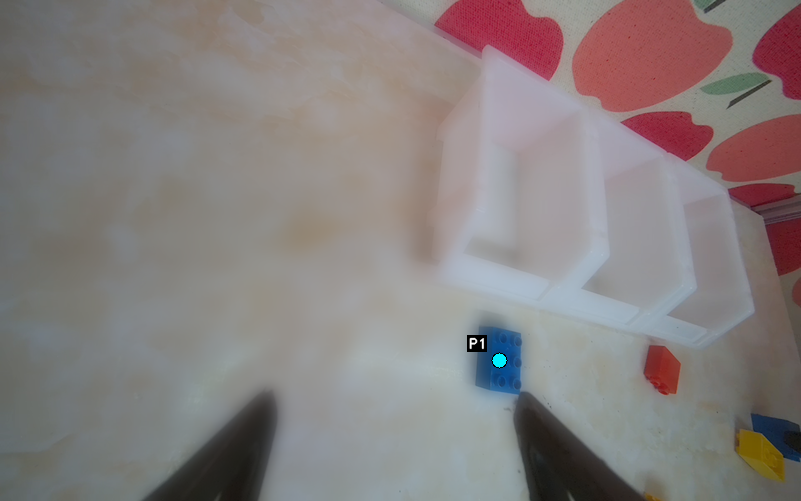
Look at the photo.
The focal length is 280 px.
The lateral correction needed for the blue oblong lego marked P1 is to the right.
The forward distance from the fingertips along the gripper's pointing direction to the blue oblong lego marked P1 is 10.8 centimeters.
